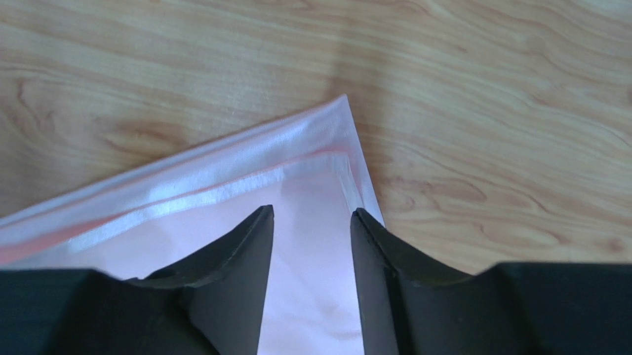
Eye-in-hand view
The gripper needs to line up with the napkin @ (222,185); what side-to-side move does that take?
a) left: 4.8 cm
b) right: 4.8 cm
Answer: a)
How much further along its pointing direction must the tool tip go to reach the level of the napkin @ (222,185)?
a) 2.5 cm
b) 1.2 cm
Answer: a)
